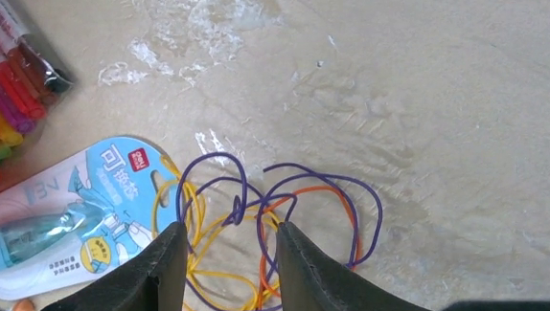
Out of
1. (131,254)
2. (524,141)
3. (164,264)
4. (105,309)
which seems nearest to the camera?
(105,309)

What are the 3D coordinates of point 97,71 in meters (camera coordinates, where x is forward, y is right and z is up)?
(0.249, -0.109, 0.052)

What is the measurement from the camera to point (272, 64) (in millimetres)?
228

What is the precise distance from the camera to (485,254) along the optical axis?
20.5 cm

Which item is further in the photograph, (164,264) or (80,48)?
(80,48)

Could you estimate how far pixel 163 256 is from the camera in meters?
0.102

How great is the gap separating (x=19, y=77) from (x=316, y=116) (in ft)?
0.590

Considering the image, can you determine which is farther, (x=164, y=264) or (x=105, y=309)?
(x=164, y=264)

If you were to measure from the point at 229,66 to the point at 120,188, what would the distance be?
0.317 ft

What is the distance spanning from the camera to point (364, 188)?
217 millimetres

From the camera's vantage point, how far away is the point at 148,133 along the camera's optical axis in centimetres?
24.1

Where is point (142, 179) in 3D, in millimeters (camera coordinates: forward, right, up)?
(239, -79, -14)

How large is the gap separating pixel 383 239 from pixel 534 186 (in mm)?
72

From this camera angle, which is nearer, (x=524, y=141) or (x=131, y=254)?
(x=524, y=141)

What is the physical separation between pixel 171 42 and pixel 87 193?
0.105 meters

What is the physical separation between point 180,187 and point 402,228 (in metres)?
0.121

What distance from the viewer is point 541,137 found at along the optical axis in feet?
0.664

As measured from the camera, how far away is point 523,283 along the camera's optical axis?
7.95 inches

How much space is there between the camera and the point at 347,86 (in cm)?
22.0

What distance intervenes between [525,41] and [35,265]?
30.0 centimetres

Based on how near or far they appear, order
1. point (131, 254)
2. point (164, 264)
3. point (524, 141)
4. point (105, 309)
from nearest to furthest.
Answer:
1. point (105, 309)
2. point (164, 264)
3. point (524, 141)
4. point (131, 254)

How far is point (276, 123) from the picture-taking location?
22.7 cm

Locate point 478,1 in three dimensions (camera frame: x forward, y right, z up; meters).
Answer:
(0.209, 0.095, 0.072)
